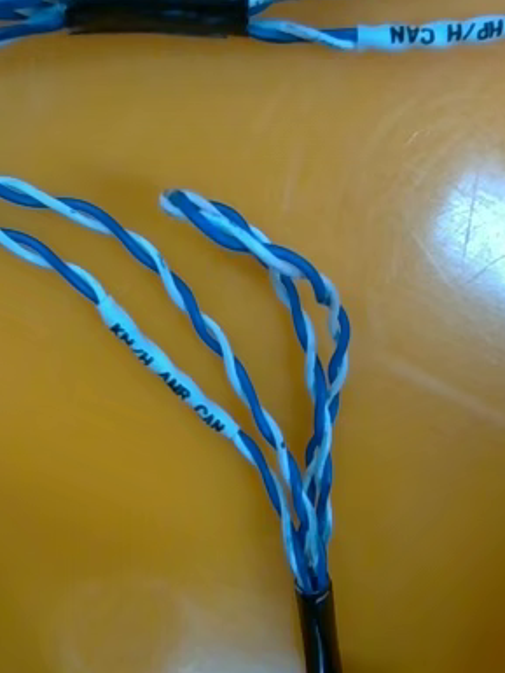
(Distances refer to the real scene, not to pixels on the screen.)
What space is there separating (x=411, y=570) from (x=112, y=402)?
0.163 ft

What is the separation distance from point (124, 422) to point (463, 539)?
51 mm

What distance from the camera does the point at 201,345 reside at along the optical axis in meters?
0.08

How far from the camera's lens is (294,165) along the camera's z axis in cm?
8.1

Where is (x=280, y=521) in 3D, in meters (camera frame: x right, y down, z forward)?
(0.004, 0.025, 0.091)

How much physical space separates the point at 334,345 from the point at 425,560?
36 mm

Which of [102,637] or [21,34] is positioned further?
[102,637]

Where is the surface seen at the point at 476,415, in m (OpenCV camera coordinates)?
(0.030, 0.011, 0.093)

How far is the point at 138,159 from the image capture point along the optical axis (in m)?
0.08

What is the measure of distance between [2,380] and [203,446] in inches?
1.03

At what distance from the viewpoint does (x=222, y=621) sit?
95 millimetres

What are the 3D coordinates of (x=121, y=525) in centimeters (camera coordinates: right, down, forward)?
(-1.7, 2.5, 8.9)

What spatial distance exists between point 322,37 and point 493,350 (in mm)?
44

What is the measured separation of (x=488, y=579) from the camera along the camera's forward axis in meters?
0.10

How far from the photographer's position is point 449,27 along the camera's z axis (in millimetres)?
77

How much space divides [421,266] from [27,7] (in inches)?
2.04

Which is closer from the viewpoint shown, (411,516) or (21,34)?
(21,34)

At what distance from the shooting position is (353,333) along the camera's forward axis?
8.7 cm

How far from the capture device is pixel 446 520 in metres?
0.10

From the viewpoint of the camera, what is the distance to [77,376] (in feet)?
0.27
